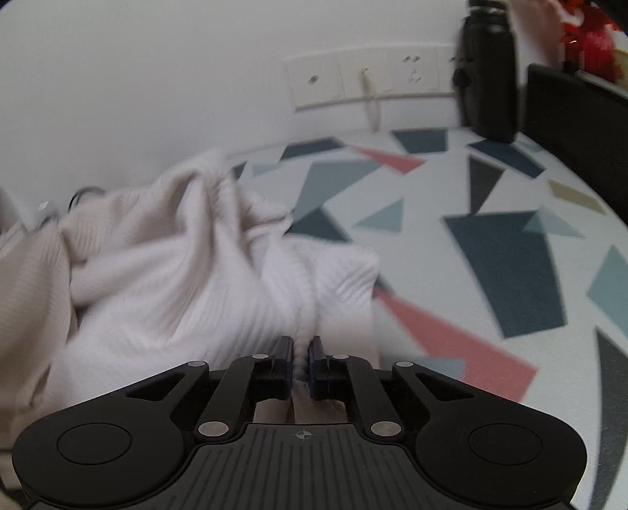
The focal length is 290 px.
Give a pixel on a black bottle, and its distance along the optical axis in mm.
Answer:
(488, 75), 304 mm

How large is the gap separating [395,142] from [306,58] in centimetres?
20.3

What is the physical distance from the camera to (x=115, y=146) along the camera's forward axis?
19.55 inches

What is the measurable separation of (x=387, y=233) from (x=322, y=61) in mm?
340

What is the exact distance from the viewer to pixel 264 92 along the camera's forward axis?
0.434 m

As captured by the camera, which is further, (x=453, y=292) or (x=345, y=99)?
(x=345, y=99)

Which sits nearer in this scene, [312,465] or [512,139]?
[312,465]

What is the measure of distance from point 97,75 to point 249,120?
347 millimetres

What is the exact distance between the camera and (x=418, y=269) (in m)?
0.218

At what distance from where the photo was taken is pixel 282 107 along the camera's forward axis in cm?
45.2

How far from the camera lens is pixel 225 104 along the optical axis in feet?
1.478

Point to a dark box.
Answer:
(576, 117)

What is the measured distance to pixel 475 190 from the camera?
280 millimetres

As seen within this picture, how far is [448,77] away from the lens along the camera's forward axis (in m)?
0.379

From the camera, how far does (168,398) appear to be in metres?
0.066

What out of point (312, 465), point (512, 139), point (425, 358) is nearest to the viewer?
point (312, 465)

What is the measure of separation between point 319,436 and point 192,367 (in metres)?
0.049

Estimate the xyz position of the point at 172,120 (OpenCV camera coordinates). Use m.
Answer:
(-0.241, -0.286, 0.468)

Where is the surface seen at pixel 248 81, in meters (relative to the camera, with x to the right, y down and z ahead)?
(-0.088, -0.323, 0.420)
